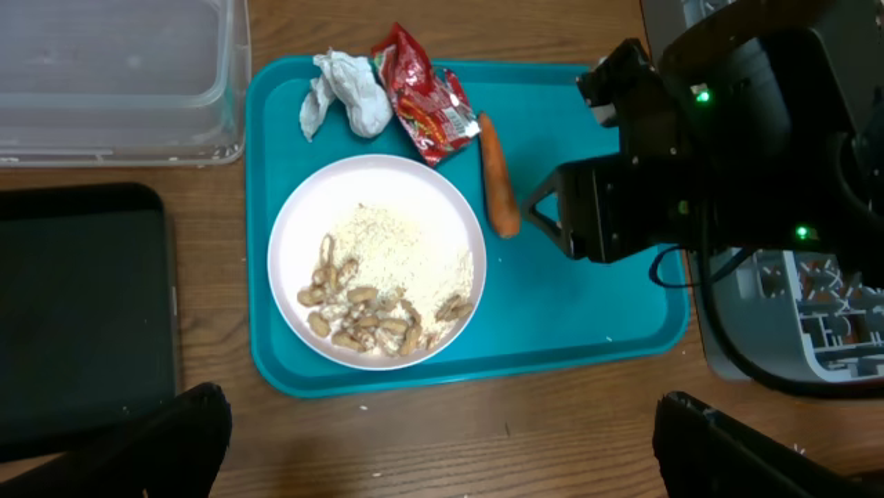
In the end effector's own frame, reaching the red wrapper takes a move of 1.4 centimetres to the left, 1.4 centimetres up and 37.7 centimetres forward.
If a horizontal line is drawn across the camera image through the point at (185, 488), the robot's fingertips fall above it.
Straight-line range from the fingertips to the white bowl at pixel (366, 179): 33.0 centimetres.
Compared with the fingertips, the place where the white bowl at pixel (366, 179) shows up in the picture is higher.
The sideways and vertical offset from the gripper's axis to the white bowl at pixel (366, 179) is 6.9 centimetres to the left and 4.8 centimetres down.
